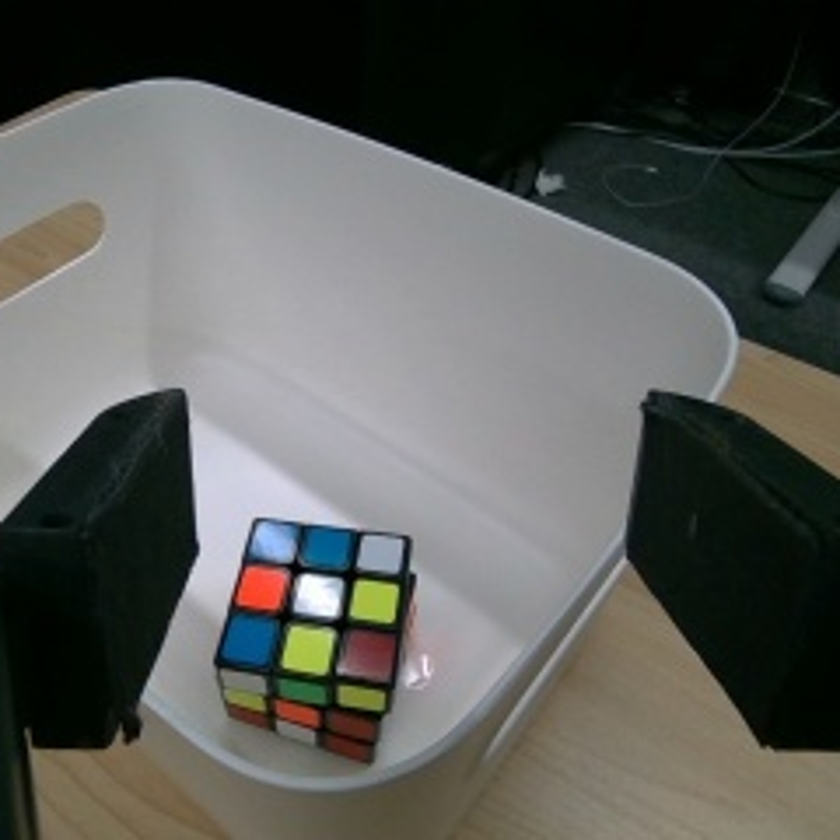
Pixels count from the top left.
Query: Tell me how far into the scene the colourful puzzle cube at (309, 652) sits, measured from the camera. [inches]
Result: ~9.2 in
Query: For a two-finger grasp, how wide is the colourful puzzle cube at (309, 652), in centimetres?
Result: ~5.5 cm
